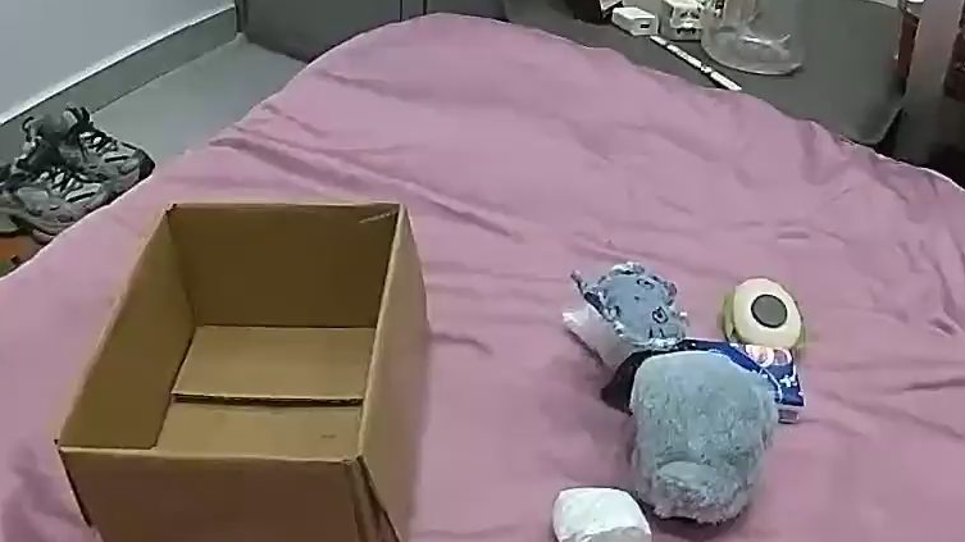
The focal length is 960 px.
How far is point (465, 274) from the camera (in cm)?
66.6
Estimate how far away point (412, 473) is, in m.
0.517
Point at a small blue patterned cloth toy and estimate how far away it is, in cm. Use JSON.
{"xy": [629, 306], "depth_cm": 53.7}
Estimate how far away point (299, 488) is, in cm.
42.4
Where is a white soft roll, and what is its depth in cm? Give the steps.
Location: (600, 528)
Endpoints: (551, 532), (651, 532)
Span in the image = 651 - 551 = 100 px
True span: about 5.0 cm
Depth = focal length * true span / span in the image = 960 * 5.0 / 100 = 48.0 cm
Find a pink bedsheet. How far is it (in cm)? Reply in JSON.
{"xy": [918, 383], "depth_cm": 60.4}
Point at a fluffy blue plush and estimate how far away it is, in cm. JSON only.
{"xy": [700, 435], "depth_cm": 47.5}
